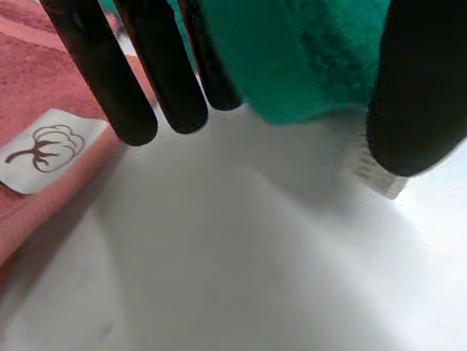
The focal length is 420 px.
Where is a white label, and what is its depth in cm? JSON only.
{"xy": [36, 150], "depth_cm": 18.5}
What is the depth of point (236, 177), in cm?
16.7
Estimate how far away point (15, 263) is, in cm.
15.5
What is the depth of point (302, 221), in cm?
15.0
